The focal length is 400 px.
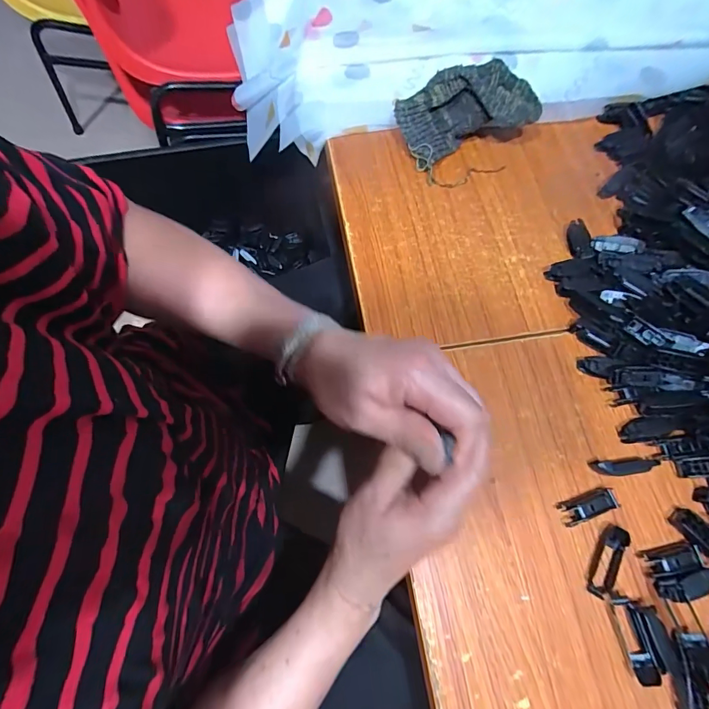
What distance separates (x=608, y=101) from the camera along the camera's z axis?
1.564 feet

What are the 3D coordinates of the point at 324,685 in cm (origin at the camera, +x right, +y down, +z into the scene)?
(-1.9, 21.1, 25.5)

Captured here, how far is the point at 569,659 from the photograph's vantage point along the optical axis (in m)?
0.304

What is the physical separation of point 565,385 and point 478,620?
0.216 meters

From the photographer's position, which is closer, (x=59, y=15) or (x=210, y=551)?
(x=210, y=551)

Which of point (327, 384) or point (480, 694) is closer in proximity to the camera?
point (327, 384)

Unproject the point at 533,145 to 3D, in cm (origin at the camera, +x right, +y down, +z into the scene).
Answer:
(21.5, -25.0, 48.0)

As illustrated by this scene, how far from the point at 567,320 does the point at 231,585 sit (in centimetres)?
39.9

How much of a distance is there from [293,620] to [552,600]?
0.204 m

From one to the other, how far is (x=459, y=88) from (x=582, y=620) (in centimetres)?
49.8

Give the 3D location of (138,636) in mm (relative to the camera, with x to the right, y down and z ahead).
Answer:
(-115, 150, 213)

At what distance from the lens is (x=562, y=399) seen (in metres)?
0.373

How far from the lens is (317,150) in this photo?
19.23 inches

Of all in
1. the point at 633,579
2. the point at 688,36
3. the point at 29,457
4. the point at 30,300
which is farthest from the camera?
the point at 688,36

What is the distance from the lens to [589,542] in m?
0.333

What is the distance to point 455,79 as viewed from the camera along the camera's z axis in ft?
1.334

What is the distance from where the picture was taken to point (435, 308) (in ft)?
1.296

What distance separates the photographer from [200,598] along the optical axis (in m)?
0.298

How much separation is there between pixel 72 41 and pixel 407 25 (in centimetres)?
88.4

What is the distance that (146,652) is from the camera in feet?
0.703

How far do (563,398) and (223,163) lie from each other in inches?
30.84

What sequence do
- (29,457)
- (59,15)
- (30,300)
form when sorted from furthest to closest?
1. (59,15)
2. (30,300)
3. (29,457)

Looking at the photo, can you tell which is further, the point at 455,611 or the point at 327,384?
the point at 455,611
